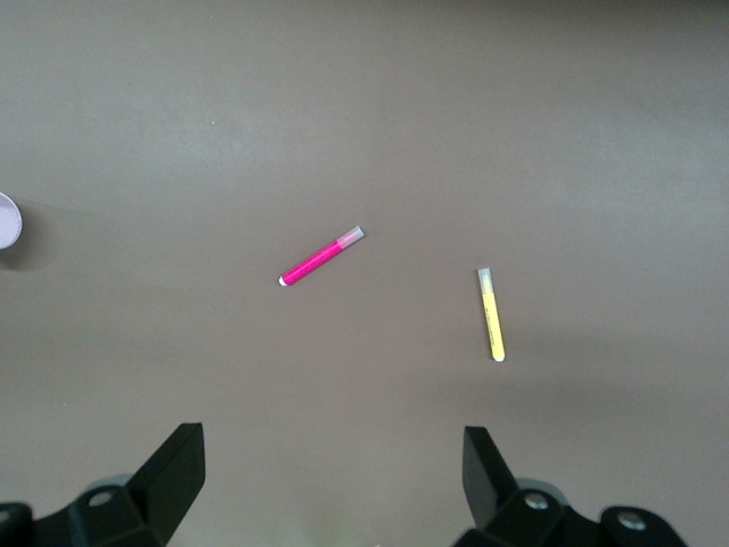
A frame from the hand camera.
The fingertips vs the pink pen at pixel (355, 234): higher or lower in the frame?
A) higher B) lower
B) lower
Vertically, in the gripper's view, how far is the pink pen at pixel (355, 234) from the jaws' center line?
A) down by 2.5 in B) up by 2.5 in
B) up by 2.5 in
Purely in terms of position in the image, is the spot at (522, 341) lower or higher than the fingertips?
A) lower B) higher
B) higher
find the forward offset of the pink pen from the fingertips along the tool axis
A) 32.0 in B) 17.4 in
B) 17.4 in
